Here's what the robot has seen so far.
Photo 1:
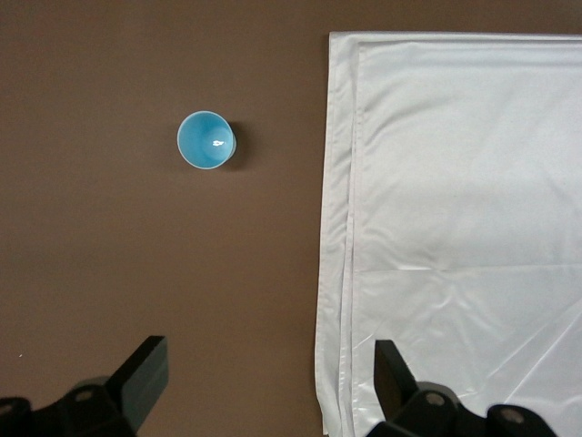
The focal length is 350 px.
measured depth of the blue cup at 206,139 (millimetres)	552
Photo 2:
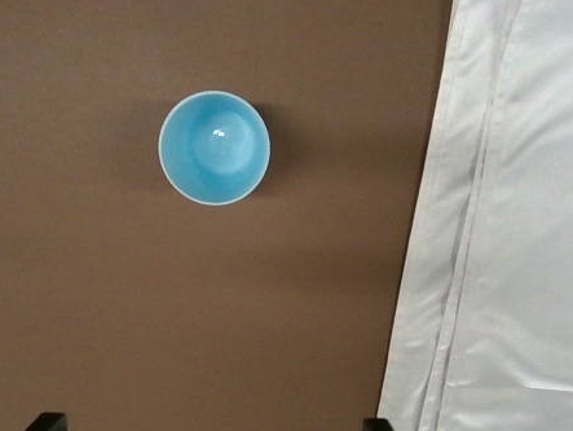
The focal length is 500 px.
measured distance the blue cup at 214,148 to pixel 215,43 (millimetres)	83
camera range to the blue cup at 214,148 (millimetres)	422
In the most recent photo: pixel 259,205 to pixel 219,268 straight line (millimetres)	67
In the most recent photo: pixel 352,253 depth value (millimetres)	444
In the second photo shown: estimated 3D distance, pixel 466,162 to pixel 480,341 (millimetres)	163
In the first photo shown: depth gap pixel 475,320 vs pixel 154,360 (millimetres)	460
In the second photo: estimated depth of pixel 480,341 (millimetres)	461
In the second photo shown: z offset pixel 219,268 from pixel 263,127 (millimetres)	100
